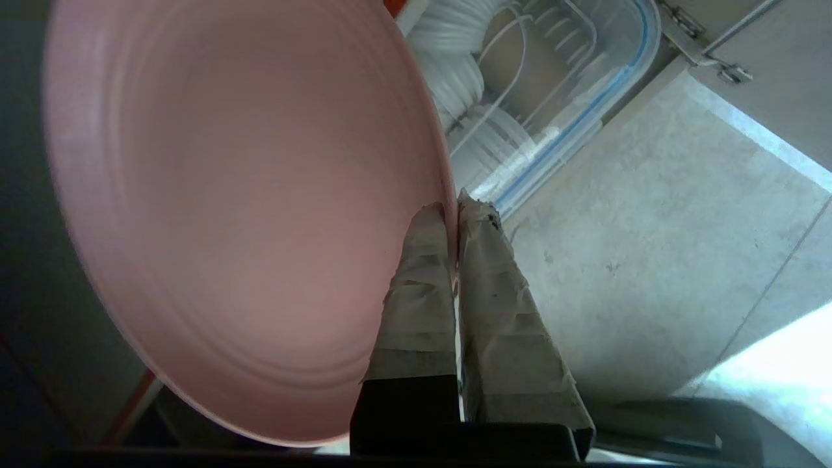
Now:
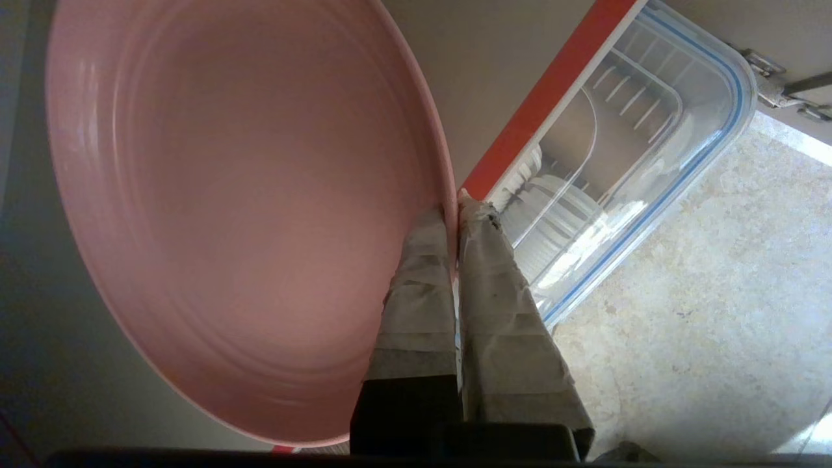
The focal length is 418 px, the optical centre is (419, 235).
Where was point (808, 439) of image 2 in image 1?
[701, 384]
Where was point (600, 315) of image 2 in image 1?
[539, 263]
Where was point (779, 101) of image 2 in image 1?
[699, 60]
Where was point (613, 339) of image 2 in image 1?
[548, 287]
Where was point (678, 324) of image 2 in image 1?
[606, 276]
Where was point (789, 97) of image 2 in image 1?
[708, 57]
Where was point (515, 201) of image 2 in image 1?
[456, 127]
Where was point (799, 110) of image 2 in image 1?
[719, 73]
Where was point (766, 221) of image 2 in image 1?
[692, 186]
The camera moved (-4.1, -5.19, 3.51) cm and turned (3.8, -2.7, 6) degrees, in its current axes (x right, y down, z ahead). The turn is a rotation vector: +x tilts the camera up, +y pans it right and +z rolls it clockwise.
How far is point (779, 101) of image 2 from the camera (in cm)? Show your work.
In image 1: (699, 60)
Lens distortion: small
Without the rotation = (699, 60) rotated by (-3.8, 2.7, -6) degrees = (701, 58)
Disparity in x = 701 - 779 = -78 px
Pixels from centre = 701 - 419 = 282 px
Depth = (focal length * move right - pixels from centre * move ahead) / disparity = (418 * (-4.1) - 282 * 3.51) / (-78) = (-1713.8 - 989.82) / (-78) = -2703.62 / (-78) = 34.7 cm
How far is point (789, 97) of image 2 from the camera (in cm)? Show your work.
In image 1: (708, 57)
Lens distortion: small
Without the rotation = (708, 57) rotated by (-3.8, 2.7, -6) degrees = (710, 54)
Disparity in x = 710 - 789 = -79 px
Pixels from centre = 710 - 419 = 291 px
Depth = (focal length * move right - pixels from centre * move ahead) / disparity = (418 * (-4.1) - 291 * 3.51) / (-79) = (-1713.8 - 1021.41) / (-79) = -2735.21 / (-79) = 34.6 cm
